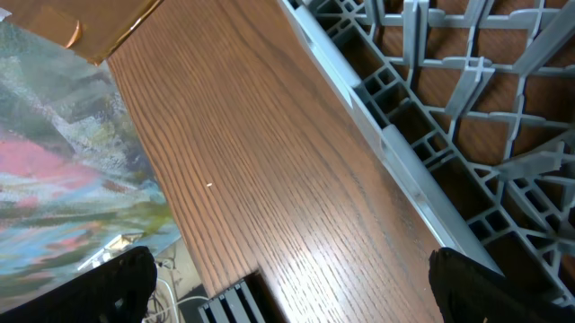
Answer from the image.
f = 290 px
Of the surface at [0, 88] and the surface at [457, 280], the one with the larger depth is the surface at [0, 88].
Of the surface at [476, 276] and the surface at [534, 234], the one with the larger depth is the surface at [534, 234].
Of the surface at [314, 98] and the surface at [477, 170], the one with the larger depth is the surface at [314, 98].
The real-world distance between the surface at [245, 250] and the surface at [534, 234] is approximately 9.0 inches.
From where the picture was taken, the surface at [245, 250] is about 11.2 inches away.
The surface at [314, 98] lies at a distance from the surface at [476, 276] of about 8.9 inches.
